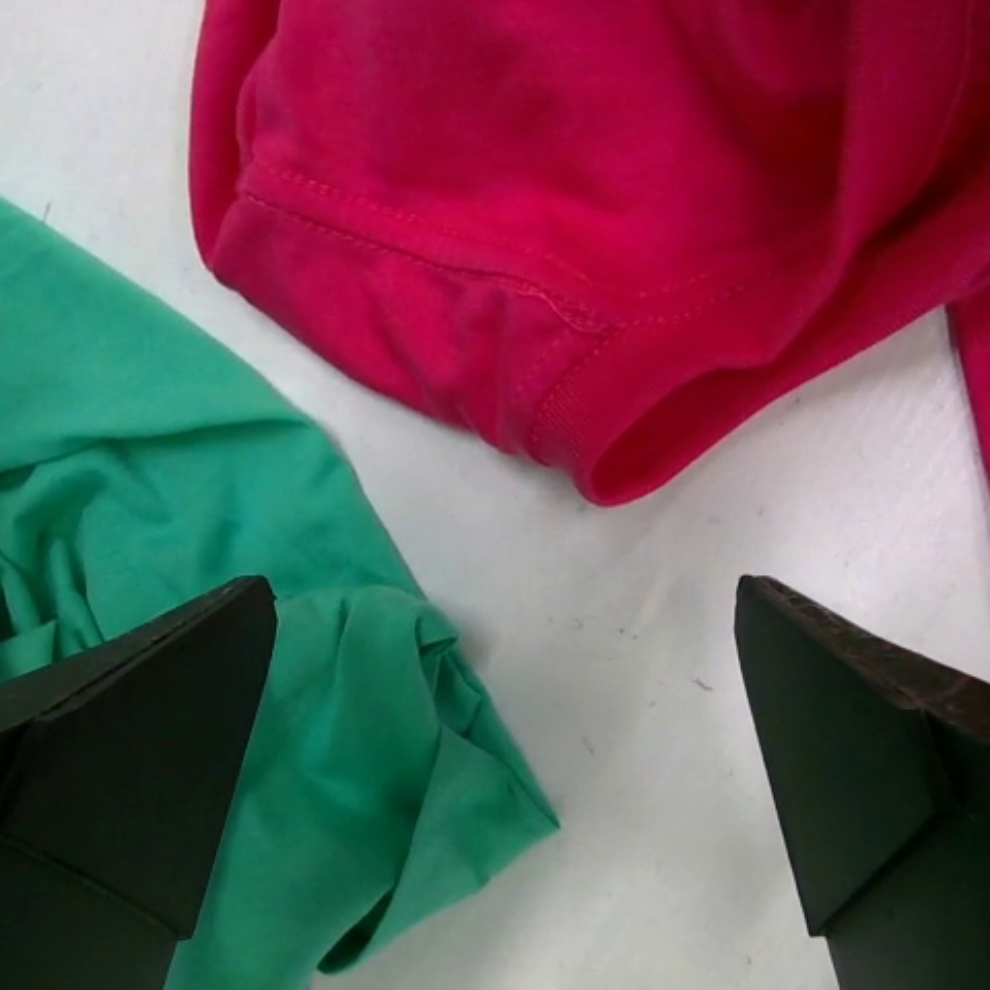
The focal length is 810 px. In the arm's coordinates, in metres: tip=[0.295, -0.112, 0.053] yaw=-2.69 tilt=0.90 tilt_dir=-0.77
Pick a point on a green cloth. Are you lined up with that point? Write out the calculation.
Green cloth: at (77, 465)
Where the gripper would land if lowered vertically: (570, 566)
Error right in the image: about -0.139 m
Error up in the image: about 0.023 m
Image right, in the arm's axes = (cos(yaw), sin(yaw)) = (cos(-2.69), sin(-2.69)) = (-0.900, -0.436)
Image up, in the arm's axes = (-sin(yaw), cos(yaw)) = (0.436, -0.900)
Move = error right * image right + error up * image up = -0.139 * (-0.900, -0.436) + 0.023 * (0.436, -0.900) = (0.135, 0.040) m
Goal = tip + move = (0.295, -0.112) + (0.135, 0.040) = (0.430, -0.072) m
Length of the move = sqrt(0.135^2 + 0.040^2) = 0.141 m
Lined up (within 0.02 m)? 0.141 >= 0.02, so no
